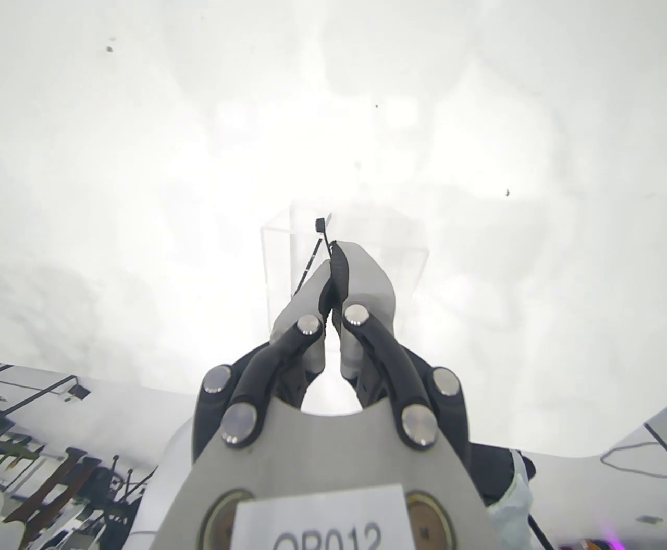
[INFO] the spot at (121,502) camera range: 104 inches
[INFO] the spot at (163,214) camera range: 7 inches
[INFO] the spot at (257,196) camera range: 6 inches
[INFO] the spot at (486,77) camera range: 5 inches
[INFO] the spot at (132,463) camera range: 113 inches
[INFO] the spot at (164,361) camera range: 11 inches
